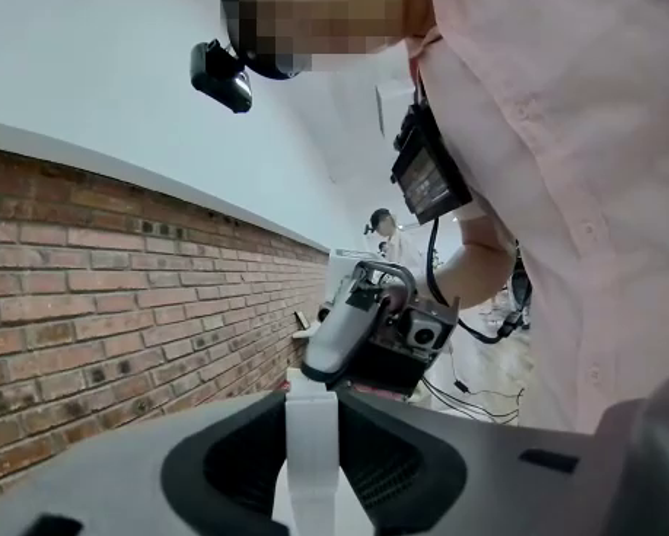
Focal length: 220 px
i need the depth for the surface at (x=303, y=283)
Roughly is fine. The estimated depth of the surface at (x=303, y=283) from the camera is 178 cm.
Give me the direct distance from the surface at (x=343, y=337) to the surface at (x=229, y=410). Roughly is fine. The distance of the surface at (x=343, y=337) from the surface at (x=229, y=410) is about 9 cm.
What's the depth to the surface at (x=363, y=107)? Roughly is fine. The depth of the surface at (x=363, y=107) is 250 cm.
